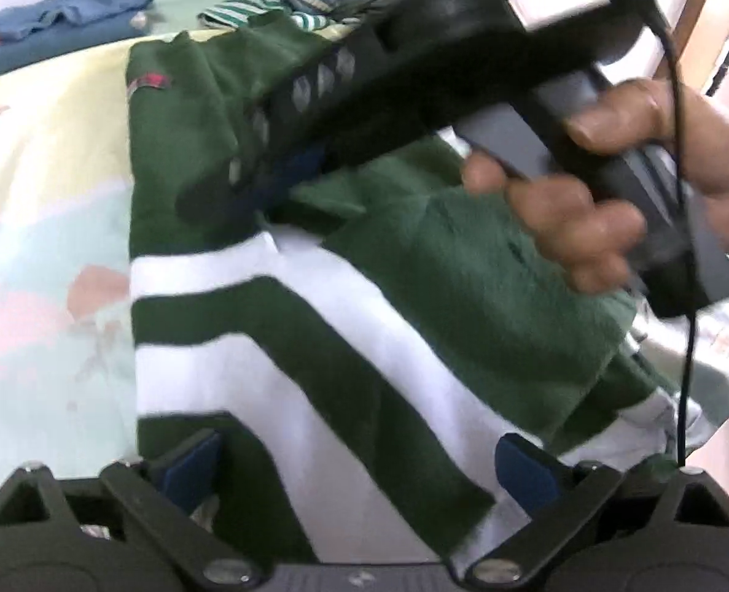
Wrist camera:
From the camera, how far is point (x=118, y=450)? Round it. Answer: 15 centimetres
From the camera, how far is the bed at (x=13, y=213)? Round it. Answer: 23 centimetres
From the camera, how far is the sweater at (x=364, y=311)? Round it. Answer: 19 centimetres
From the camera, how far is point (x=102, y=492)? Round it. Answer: 8 centimetres
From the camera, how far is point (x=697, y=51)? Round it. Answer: 110 centimetres
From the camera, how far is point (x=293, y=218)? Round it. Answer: 23 centimetres
